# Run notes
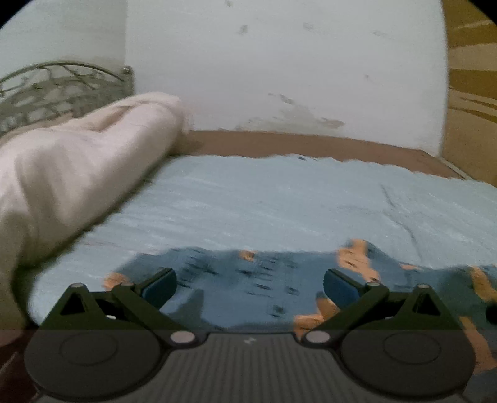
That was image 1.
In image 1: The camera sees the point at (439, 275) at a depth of 0.210 metres.
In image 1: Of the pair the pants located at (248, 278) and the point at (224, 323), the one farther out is the pants located at (248, 278).
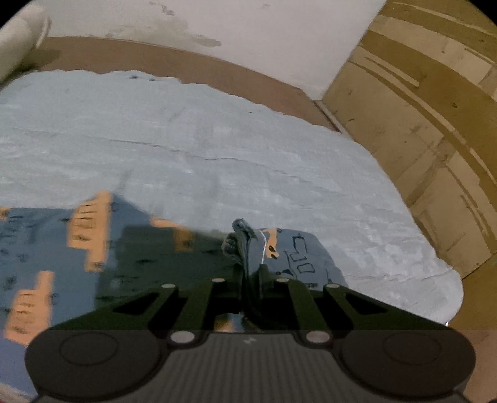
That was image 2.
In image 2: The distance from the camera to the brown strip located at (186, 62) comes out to 0.837 metres.
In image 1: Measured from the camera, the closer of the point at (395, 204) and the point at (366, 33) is the point at (395, 204).
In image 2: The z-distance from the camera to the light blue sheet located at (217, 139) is 0.398 metres.
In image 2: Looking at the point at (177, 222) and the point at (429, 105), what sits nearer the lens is the point at (177, 222).
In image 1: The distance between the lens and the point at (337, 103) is 1.218 metres.
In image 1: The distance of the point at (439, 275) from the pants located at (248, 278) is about 0.241 metres.
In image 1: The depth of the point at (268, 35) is 1.090 metres.
